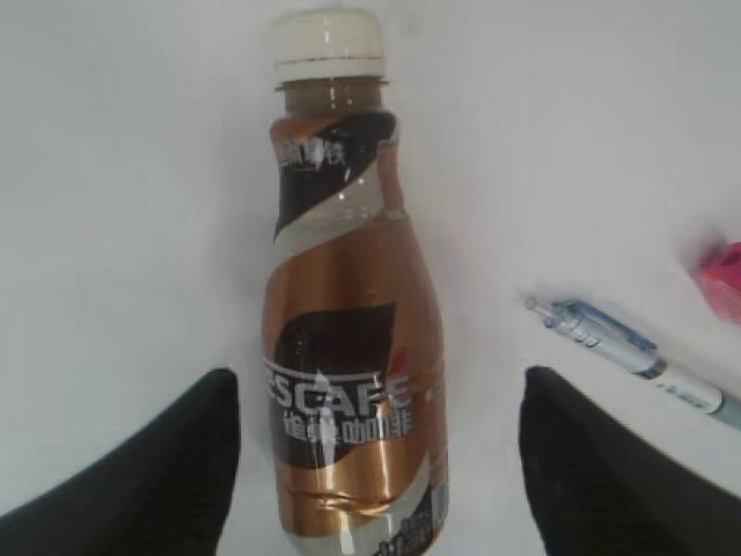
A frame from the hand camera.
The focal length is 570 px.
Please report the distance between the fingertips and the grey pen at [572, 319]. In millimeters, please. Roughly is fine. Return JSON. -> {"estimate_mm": 121}
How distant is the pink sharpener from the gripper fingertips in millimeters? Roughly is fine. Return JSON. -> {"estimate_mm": 157}
